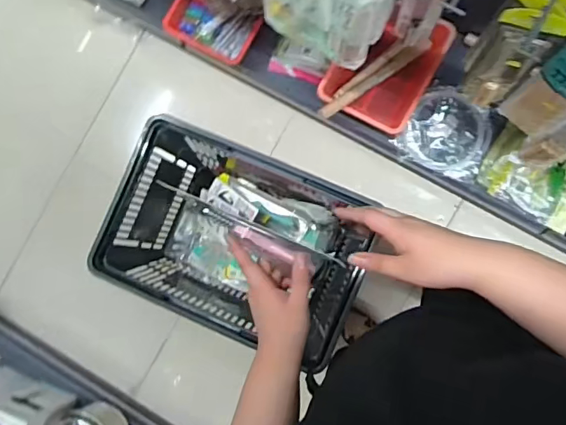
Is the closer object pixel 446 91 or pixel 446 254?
pixel 446 254

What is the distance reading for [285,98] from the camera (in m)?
1.566

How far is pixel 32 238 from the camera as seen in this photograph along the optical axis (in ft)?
5.999

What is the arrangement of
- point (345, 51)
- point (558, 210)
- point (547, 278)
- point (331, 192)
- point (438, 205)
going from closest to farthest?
point (547, 278)
point (331, 192)
point (345, 51)
point (558, 210)
point (438, 205)

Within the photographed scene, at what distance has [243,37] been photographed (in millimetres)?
1505

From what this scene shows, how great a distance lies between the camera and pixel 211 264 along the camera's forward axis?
1.075m

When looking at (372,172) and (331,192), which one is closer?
(331,192)

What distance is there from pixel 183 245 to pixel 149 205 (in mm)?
176

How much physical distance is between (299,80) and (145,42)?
2.078ft

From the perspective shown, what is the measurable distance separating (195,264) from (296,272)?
0.575 m

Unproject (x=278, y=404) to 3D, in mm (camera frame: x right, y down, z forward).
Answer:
(-6, 222, 561)

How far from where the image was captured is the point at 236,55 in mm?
1513

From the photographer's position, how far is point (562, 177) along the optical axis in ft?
4.304

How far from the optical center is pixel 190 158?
107.7 centimetres

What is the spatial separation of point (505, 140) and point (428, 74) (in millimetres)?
291

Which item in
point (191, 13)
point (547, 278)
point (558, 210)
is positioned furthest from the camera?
point (191, 13)

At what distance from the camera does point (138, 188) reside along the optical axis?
0.944 meters

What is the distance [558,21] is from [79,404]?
5.062 ft

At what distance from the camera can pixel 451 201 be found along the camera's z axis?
197.9 centimetres

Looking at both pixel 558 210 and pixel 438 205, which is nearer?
pixel 558 210

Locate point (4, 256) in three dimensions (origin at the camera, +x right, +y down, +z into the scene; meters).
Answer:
(-1.022, 0.162, 1.780)

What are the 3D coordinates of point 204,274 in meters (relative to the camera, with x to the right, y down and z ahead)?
(-0.175, 0.138, 1.079)

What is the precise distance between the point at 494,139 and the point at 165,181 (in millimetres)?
945
